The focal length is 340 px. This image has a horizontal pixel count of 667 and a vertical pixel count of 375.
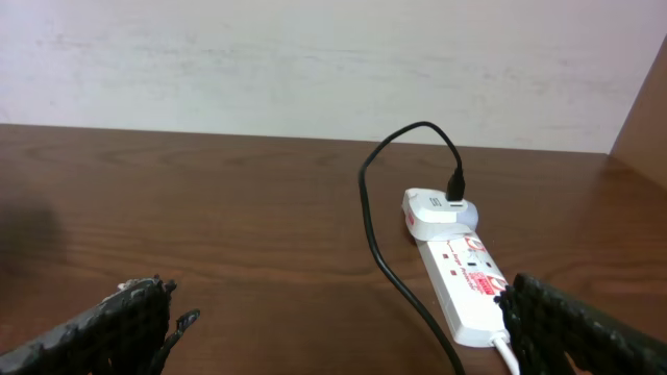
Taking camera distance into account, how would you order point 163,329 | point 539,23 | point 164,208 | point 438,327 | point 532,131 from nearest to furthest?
point 163,329 → point 438,327 → point 164,208 → point 539,23 → point 532,131

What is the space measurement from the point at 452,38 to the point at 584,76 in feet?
0.831

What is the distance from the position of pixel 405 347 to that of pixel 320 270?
11.0 centimetres

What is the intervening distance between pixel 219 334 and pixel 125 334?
0.220 metres

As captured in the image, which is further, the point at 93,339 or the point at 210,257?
the point at 210,257

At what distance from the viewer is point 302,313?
11.70 inches

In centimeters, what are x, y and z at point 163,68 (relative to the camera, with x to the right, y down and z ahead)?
(-27.7, -19.5, 55.7)

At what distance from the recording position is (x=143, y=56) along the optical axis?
547mm

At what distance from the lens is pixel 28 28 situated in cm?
52.1

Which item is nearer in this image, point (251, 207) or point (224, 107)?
point (251, 207)

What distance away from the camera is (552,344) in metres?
0.070

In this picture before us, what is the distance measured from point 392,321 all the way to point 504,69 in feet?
1.614

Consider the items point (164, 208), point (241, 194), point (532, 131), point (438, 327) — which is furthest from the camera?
point (532, 131)

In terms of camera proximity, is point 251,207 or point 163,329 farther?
point 251,207

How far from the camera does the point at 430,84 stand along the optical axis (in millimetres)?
588

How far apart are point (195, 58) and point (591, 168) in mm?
712

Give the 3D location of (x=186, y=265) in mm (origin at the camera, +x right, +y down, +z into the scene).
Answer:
(-145, 79, 338)

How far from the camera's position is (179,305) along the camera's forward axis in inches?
11.64

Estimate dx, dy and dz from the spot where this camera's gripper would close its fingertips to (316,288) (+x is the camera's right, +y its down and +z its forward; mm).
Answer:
(-13, 63, 228)

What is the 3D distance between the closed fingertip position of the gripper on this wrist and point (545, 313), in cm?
5.3

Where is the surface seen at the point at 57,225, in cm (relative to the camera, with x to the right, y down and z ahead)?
(-30.6, 4.5, 37.6)

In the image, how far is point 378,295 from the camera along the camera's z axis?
0.320 metres

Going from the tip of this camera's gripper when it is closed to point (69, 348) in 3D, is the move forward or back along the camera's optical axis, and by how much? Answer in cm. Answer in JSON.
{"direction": "back", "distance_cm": 3.1}

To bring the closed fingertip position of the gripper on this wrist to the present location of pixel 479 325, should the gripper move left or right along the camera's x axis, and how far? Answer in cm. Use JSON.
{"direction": "right", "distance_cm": 12.0}

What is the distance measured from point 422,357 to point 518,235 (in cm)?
23.0

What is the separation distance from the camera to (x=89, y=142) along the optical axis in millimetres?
563

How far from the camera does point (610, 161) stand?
2.073ft
